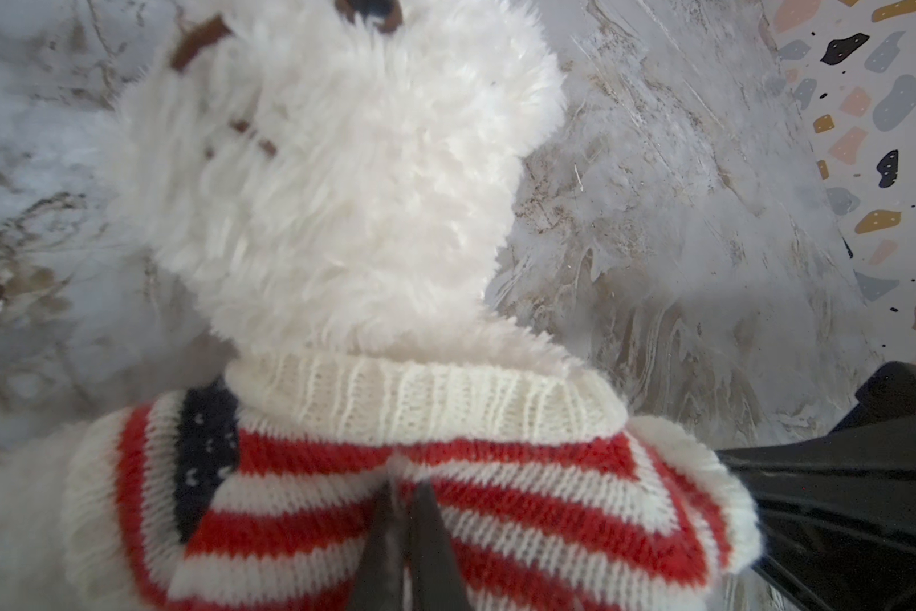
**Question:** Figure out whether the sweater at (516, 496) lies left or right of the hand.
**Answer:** right

